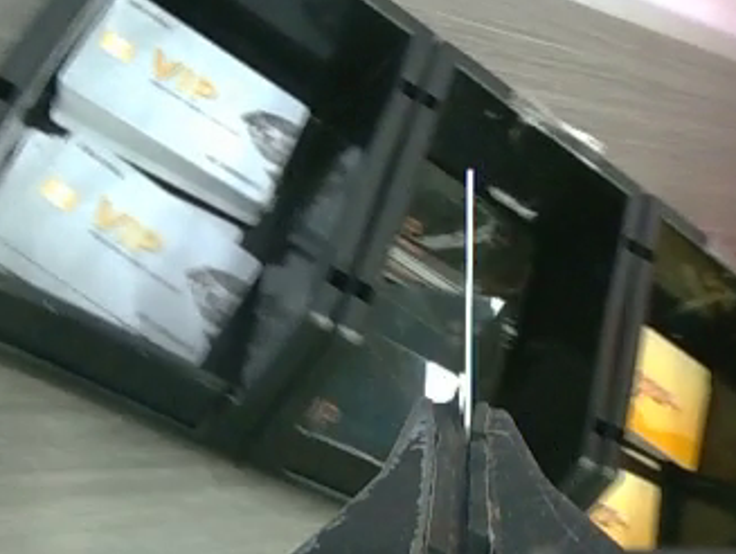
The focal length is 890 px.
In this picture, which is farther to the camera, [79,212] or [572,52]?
[572,52]

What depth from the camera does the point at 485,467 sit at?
4.13 inches

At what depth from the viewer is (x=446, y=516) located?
0.297ft

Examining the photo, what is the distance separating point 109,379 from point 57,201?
0.076 m

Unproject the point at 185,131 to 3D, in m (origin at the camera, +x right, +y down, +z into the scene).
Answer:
(-0.069, -0.056, 0.355)

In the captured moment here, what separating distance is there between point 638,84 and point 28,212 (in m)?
0.379

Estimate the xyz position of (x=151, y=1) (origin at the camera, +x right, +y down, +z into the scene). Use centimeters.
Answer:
(-8.6, -11.1, 37.4)

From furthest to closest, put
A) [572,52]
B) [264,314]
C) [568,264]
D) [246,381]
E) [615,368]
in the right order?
1. [572,52]
2. [568,264]
3. [615,368]
4. [264,314]
5. [246,381]

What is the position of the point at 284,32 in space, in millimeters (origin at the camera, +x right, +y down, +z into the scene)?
(-33, -100, 373)

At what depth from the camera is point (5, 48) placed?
0.352m

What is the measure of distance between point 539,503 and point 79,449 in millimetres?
255

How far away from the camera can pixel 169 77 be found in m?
0.358

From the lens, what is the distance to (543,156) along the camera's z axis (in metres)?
0.384

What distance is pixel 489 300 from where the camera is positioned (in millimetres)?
401

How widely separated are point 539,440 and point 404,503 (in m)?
0.269

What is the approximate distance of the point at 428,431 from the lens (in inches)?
4.74

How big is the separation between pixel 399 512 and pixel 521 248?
0.338 metres

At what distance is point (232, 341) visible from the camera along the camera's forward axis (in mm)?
339

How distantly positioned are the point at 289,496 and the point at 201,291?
3.38 inches

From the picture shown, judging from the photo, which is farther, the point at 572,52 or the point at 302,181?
the point at 572,52

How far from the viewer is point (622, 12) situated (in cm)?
57.7

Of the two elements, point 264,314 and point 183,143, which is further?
point 183,143

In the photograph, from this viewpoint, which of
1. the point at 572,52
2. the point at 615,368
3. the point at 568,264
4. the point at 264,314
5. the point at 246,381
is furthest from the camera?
the point at 572,52
